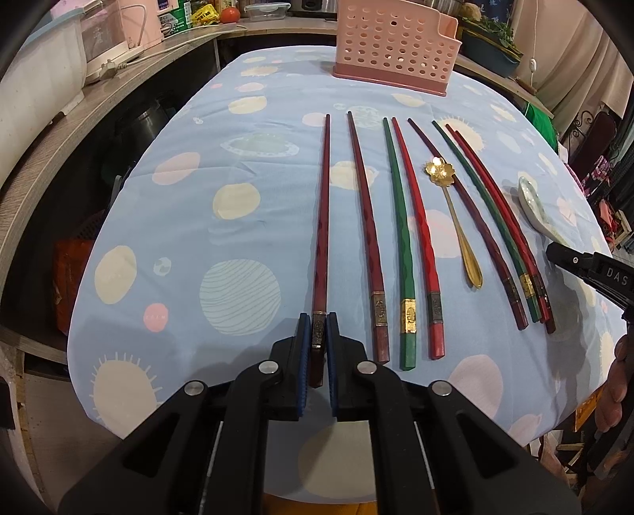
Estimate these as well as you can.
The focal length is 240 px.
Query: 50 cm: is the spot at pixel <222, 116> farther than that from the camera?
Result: no
